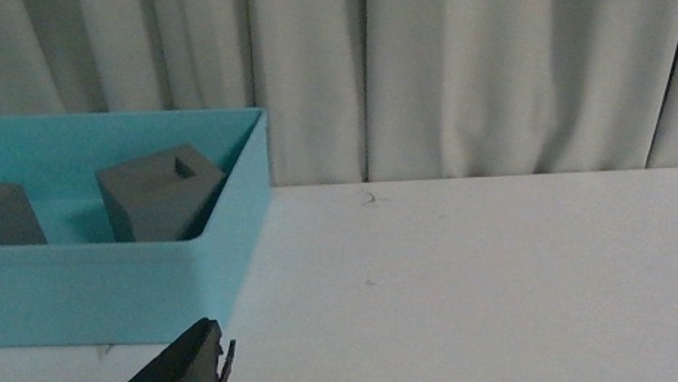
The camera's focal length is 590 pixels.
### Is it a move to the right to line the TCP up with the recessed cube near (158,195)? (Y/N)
N

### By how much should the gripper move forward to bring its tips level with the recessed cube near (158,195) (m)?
0.348 m

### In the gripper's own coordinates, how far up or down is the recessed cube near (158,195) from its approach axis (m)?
down: 0.180 m

